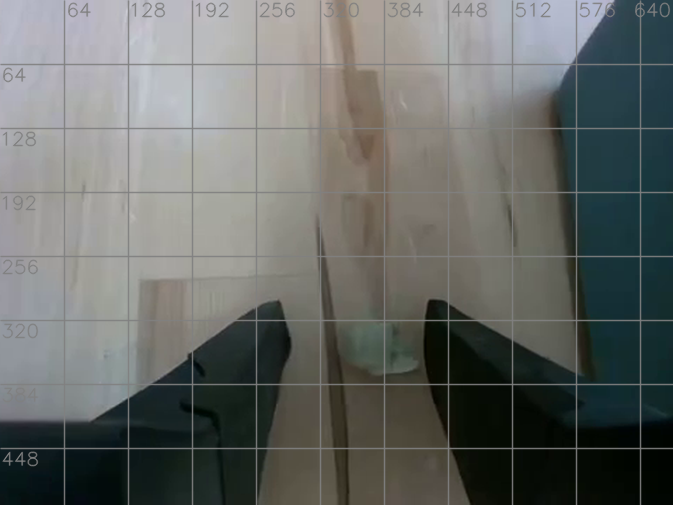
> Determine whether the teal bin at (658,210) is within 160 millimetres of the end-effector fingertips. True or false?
True.
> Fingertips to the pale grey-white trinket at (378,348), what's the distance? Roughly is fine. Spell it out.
Seven millimetres.
